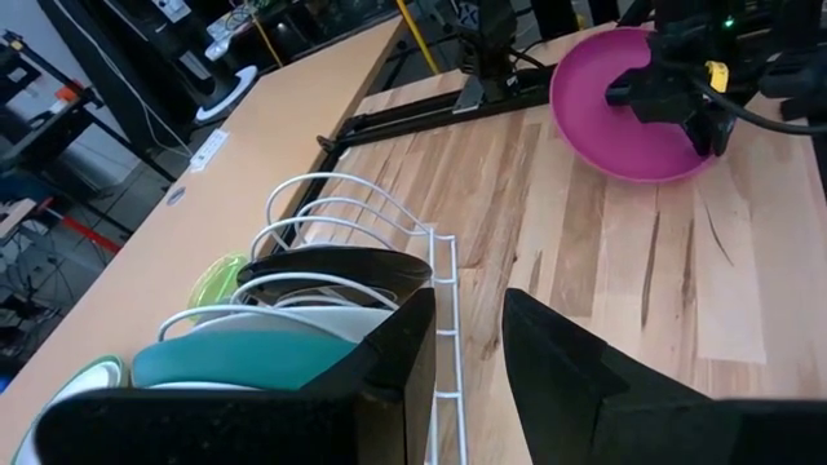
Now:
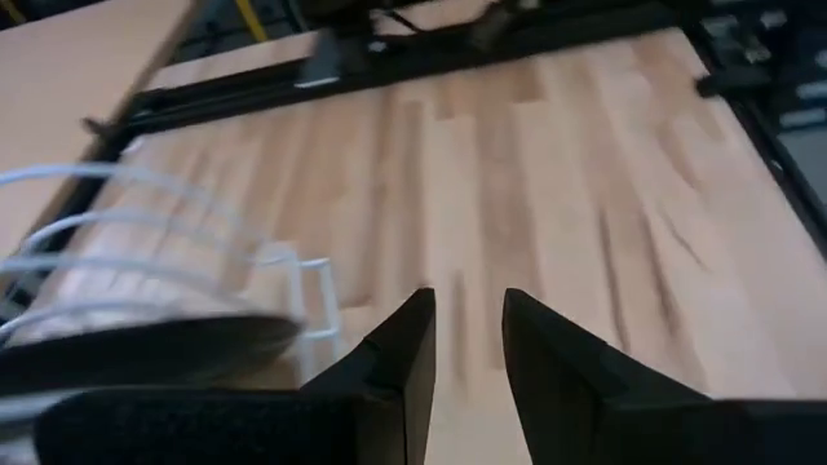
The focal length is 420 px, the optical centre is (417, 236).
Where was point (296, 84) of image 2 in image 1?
[452, 110]
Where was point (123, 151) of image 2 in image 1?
[338, 158]
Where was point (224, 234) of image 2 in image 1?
[394, 216]
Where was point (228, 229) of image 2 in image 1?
[397, 213]
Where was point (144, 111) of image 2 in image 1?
[352, 131]
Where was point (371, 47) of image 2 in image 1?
[508, 81]
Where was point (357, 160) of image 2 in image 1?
[486, 169]
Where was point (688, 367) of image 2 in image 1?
[687, 330]
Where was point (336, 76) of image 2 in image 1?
[479, 105]
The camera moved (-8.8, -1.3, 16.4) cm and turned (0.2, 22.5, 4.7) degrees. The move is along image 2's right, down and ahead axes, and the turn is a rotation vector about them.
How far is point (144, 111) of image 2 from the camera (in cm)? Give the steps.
Match in image 1: (352, 131)
Lens distortion: small
Corrected for the turn = (352, 131) rotated by (-0.2, -22.5, -4.7) degrees = (151, 130)
Disparity in y = 130 − 111 = 19 px
Pixels from centre = 130 − 236 = -106 px
Depth = (focal length × move down − pixels from centre × move ahead) / disparity = (420 × (-1.3) − (-106) × 16.4) / 19 = (-546 − (-1738.4)) / 19 = 1192.4 / 19 = 62.8 cm
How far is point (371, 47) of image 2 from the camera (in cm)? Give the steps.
Match in image 1: (508, 81)
Lens distortion: small
Corrected for the turn = (508, 81) rotated by (-0.2, -22.5, -4.7) degrees = (328, 83)
Disparity in x = 328 − 371 = -43 px
Pixels from centre = 328 − 417 = -89 px
Depth = (focal length × move right − pixels from centre × move ahead) / disparity = (420 × (-8.8) − (-89) × 16.4) / (-43) = (-3696 − (-1459.6)) / (-43) = -2236.4 / (-43) = 52.0 cm
